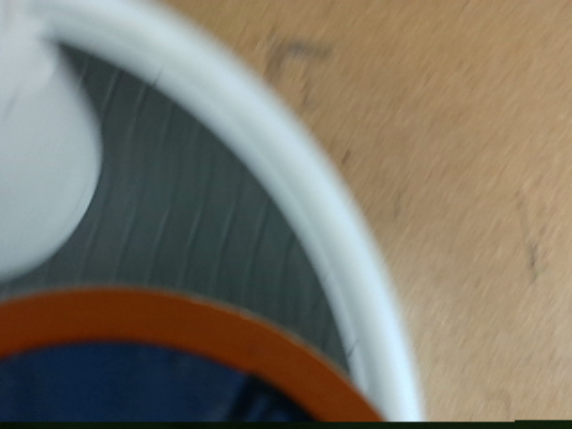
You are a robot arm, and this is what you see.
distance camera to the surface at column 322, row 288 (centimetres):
16.7
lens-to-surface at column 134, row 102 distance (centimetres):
17.1
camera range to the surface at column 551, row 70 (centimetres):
38.9
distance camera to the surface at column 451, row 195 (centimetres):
36.4
